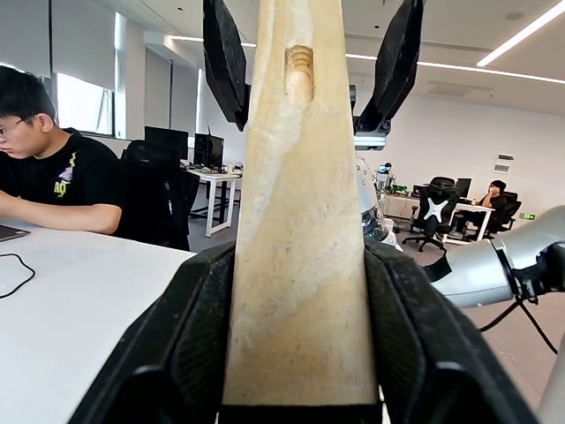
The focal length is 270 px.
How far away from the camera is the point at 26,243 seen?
2.301ft

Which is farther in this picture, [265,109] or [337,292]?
[265,109]

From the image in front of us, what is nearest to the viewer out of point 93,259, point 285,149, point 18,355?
point 285,149

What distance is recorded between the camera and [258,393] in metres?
0.063

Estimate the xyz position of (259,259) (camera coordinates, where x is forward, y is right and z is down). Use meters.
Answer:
(0.074, -0.009, 0.008)

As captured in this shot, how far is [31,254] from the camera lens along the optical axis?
645 mm

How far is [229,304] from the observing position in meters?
0.073

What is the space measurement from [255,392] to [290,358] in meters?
0.011

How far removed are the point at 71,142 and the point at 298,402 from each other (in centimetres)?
121.5

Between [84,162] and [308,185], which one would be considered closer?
[308,185]

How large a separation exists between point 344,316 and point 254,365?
25 mm

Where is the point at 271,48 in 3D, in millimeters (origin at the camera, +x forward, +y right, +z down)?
(103, -8, -70)

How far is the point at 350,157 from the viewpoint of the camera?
86 millimetres

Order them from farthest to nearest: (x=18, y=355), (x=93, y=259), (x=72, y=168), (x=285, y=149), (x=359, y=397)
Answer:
(x=72, y=168) → (x=93, y=259) → (x=18, y=355) → (x=285, y=149) → (x=359, y=397)

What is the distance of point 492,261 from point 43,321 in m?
0.659

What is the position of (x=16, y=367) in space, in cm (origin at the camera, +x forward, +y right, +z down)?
(34.8, -36.6, 18.2)

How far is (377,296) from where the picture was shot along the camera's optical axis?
0.221 feet

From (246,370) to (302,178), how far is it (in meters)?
0.054

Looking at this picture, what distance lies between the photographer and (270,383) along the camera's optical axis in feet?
0.209

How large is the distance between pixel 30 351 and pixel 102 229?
562mm

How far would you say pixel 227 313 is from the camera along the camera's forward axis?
0.234 ft

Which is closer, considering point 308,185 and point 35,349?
point 308,185

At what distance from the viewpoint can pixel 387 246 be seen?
0.081 m
